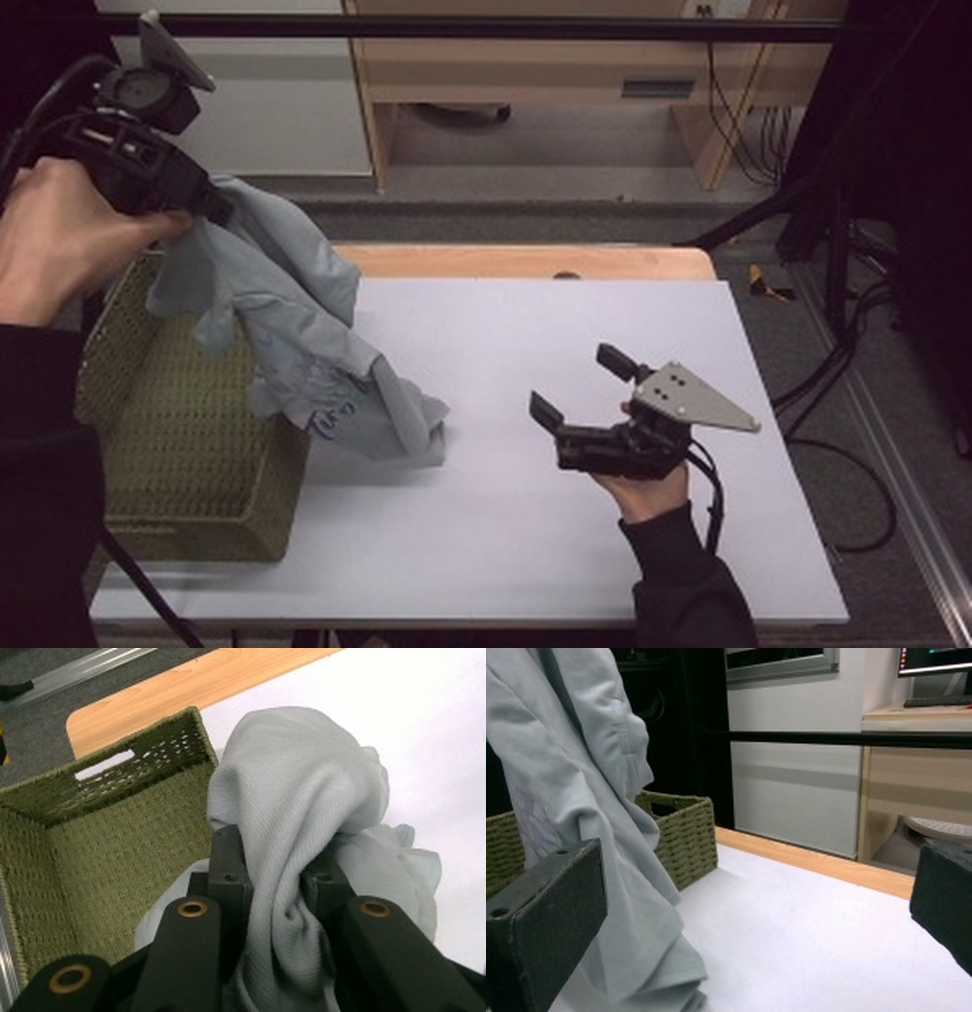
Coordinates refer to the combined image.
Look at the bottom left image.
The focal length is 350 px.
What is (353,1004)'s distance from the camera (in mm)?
69

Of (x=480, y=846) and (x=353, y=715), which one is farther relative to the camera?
(x=353, y=715)

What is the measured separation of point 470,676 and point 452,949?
0.358m

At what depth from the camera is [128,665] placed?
1.239 m

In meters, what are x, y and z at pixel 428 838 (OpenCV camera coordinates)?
(0.231, 0.010, 0.448)

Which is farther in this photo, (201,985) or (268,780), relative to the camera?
(268,780)

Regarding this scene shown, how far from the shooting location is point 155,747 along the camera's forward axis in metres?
0.415

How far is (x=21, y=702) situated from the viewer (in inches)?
48.38

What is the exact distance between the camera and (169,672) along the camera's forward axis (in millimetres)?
537

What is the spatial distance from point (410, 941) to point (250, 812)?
52 mm

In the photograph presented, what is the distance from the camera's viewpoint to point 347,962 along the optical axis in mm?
71

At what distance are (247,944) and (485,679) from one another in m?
0.560

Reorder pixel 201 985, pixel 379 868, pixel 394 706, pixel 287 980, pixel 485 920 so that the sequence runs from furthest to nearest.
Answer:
pixel 394 706 → pixel 485 920 → pixel 379 868 → pixel 287 980 → pixel 201 985

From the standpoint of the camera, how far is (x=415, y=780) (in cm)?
46.4

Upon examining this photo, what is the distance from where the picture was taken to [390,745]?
1.556 ft

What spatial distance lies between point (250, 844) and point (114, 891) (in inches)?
15.77

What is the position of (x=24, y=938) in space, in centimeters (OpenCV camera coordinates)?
(-22.3, 11.1, 34.6)

